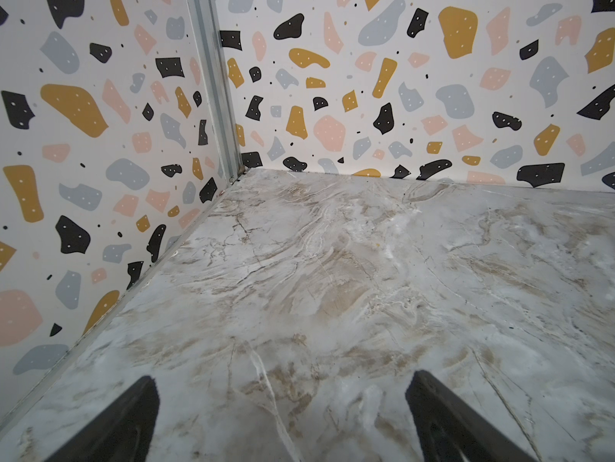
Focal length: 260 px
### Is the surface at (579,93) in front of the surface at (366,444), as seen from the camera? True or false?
false

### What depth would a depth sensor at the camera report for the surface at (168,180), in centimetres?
Around 39.5 cm.

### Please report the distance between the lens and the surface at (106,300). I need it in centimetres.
About 30.6 cm from the camera.

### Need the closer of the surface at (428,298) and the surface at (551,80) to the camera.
That's the surface at (428,298).

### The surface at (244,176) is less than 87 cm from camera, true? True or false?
true

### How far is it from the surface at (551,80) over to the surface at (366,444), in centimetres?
I get 47.9 cm.

